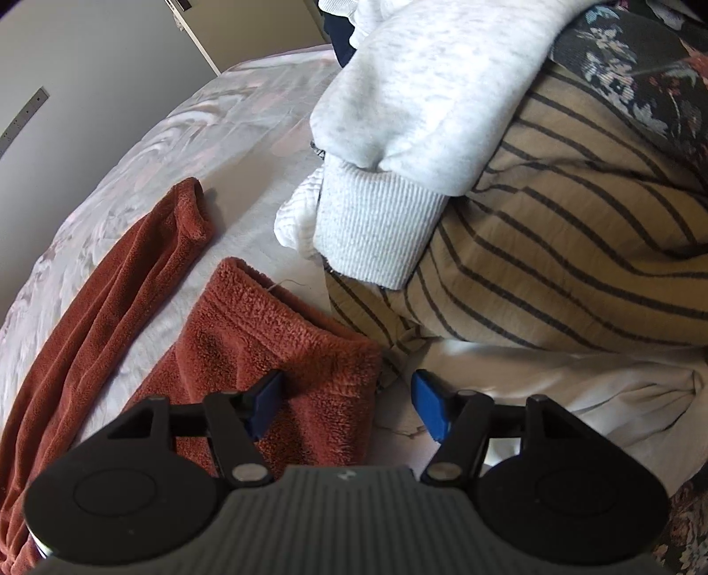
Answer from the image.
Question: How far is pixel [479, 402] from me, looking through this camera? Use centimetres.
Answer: Approximately 8.6 cm.

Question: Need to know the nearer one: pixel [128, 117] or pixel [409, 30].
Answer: Pixel [409, 30], I think.

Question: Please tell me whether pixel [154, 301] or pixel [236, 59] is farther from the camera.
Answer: Pixel [236, 59], by depth.

